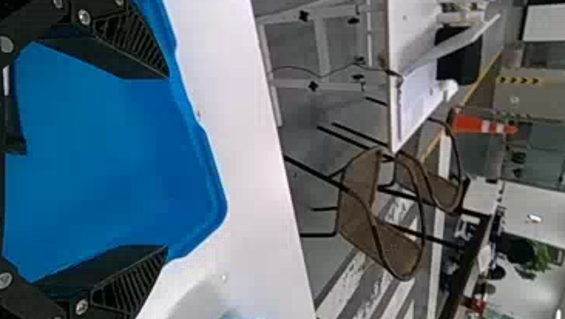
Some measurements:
How far is point (321, 51) away from the blue bin floor @ (104, 156), in centimeters?
=> Approximately 109 centimetres.
Compare the depth of point (360, 124) and the blue bin floor @ (104, 156); which is closer to the camera?
=> The blue bin floor @ (104, 156) is the nearer one.
What distance is there between point (206, 28) and point (76, 105), in centimeters?
=> It's about 18 centimetres.
From where this photo was taken, how far away is point (295, 56), in centimeters?
=> Point (295, 56) sits about 178 centimetres away.
For point (321, 51) and point (76, 105), whose distance to the camera is larger?
=> The more distant is point (321, 51).
please estimate depth for point (85, 87)
(Unit: centimeters)
=> Maybe 32 centimetres.
What's the straight distance from point (85, 87) over to point (295, 56), in centimeters?
=> They're about 156 centimetres apart.
